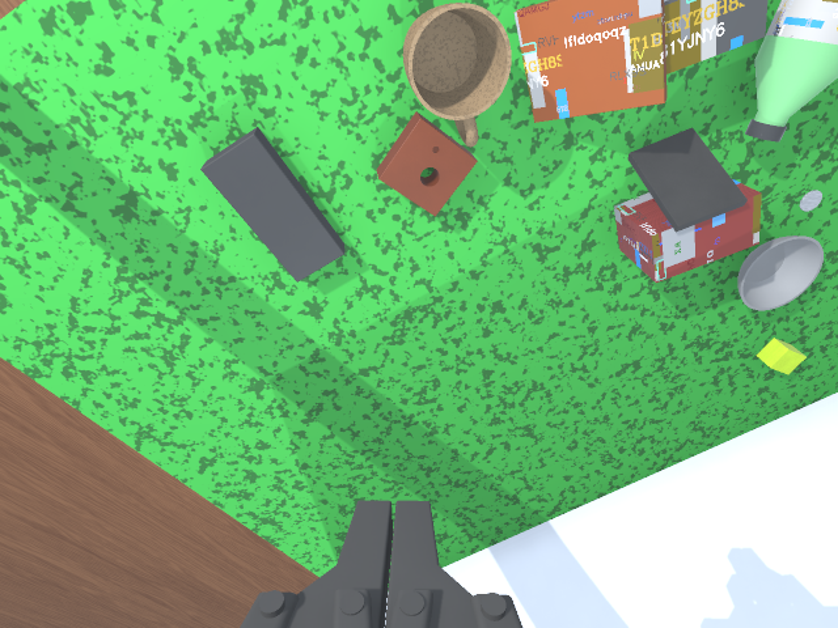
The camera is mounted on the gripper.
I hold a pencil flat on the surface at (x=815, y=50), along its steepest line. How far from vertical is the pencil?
58 deg

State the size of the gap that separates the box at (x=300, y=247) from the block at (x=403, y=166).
6.7 cm

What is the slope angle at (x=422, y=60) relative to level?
0 deg

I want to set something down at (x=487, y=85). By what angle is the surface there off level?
87 deg

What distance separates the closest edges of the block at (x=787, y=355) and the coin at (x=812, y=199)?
18.7 cm

